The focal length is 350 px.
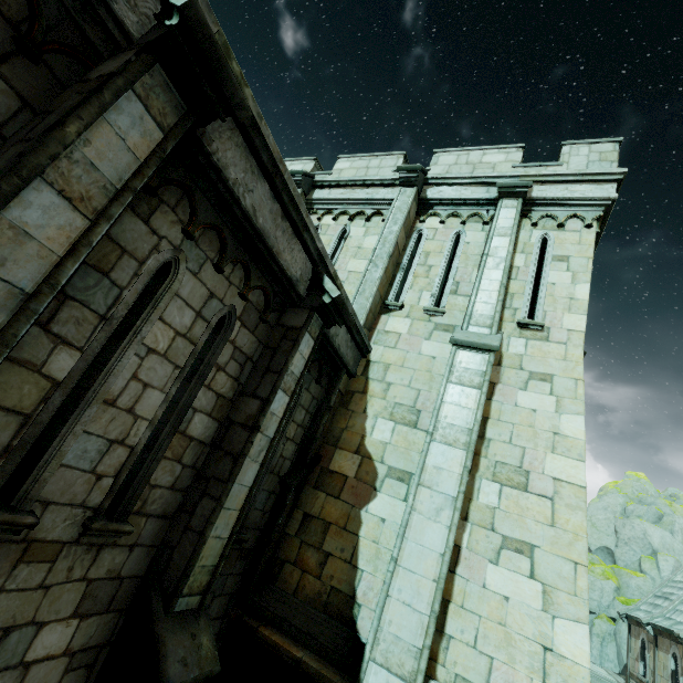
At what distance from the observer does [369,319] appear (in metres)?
8.04

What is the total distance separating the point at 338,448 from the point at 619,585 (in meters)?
36.7

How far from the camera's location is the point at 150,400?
3550 mm

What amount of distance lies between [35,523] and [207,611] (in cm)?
240

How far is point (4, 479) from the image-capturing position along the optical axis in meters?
2.61

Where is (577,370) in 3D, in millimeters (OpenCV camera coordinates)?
(4265, 526, 6438)

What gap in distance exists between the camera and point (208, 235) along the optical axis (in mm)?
3828

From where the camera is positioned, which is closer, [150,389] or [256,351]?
[150,389]

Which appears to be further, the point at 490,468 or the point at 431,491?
the point at 490,468

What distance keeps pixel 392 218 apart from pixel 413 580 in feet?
25.3

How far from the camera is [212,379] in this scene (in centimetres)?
426

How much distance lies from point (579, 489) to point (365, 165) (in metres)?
10.1

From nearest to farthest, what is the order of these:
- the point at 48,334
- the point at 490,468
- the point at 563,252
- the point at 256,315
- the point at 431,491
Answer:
the point at 48,334
the point at 256,315
the point at 431,491
the point at 490,468
the point at 563,252

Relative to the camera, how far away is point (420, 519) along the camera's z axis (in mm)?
5342

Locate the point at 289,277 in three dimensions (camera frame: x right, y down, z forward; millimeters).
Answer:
(-726, -880, 4873)

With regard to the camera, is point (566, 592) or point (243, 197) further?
point (566, 592)

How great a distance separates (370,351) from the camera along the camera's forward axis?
25.8 ft

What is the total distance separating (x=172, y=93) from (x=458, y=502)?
5893mm

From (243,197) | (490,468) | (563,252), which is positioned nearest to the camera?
(243,197)

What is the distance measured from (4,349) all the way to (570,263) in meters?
8.97

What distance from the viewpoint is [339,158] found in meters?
11.8

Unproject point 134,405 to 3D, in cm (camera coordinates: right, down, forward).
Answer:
(-201, 61, 341)

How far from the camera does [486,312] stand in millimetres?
7238
